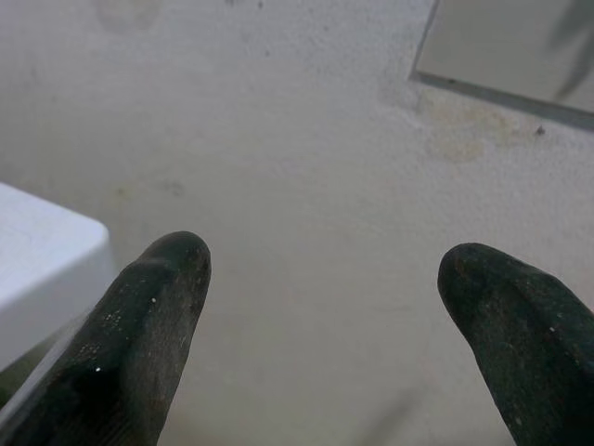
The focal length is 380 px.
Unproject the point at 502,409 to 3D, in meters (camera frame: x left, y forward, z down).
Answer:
(-0.041, 0.077, 0.038)

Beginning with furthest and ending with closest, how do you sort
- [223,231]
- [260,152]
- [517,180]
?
[223,231] → [260,152] → [517,180]

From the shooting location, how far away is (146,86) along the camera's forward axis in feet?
1.122

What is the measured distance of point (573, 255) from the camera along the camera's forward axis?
28.1 cm

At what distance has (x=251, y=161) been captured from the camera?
0.339m

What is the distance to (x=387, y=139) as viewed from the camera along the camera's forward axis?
28.9 centimetres

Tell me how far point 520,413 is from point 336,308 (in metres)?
0.318

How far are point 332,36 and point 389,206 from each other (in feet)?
0.453

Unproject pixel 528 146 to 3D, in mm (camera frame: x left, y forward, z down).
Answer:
(-155, 258, -54)

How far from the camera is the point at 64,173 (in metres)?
0.433

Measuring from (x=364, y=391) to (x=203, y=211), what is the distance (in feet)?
0.884

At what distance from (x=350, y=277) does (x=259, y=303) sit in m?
0.117

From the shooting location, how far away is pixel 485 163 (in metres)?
0.273

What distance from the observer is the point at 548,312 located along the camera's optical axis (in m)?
0.068

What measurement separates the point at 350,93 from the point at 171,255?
0.235 metres

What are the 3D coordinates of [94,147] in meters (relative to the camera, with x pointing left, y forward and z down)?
(0.224, 0.398, -0.083)

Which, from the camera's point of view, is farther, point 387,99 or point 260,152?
point 260,152

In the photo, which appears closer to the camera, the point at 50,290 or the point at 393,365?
the point at 50,290

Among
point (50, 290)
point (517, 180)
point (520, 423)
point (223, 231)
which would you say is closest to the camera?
point (520, 423)

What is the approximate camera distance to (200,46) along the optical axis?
0.306 metres

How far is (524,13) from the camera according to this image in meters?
0.224

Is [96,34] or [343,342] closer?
[96,34]

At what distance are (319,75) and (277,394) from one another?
0.392m
